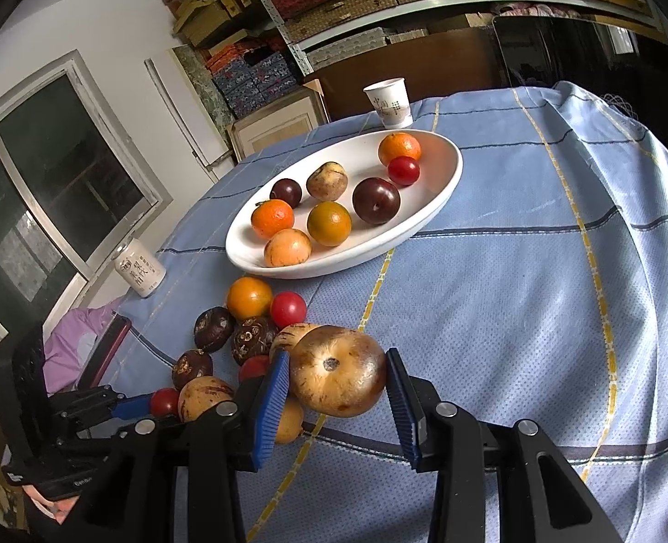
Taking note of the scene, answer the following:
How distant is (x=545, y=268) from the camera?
15.1cm

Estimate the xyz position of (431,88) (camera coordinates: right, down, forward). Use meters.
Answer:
(0.423, -0.814, 1.007)

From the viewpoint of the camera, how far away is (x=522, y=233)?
181 mm

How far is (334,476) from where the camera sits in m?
0.12

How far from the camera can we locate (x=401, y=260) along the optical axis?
0.21 m

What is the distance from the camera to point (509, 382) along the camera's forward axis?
11.6 centimetres

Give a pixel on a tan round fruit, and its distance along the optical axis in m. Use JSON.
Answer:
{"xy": [338, 371], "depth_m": 0.113}

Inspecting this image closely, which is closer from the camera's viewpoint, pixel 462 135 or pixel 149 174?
pixel 462 135

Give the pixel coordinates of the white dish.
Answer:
[432, 200]

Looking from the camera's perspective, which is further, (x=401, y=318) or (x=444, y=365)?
(x=401, y=318)

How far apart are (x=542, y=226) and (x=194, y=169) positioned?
1.66m

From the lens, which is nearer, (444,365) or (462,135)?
(444,365)

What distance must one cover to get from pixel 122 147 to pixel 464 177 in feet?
5.28

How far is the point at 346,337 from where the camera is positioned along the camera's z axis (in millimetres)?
123

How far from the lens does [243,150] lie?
5.021 ft

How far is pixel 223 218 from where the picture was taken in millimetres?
465

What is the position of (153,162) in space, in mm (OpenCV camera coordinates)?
(-956, -588, 1202)

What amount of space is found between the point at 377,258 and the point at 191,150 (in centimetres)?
158.8

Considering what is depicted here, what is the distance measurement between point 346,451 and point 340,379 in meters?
0.05
